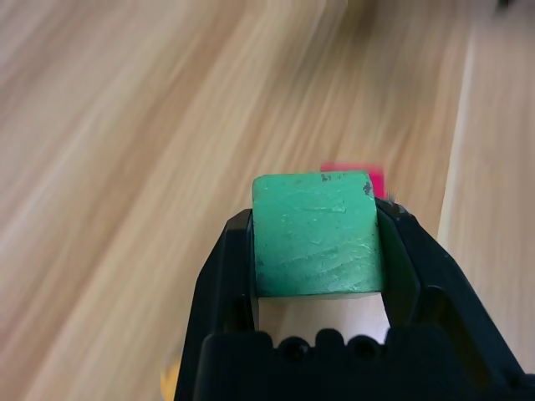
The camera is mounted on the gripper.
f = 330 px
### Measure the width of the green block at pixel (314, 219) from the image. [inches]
1.5

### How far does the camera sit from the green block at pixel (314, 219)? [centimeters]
10.6

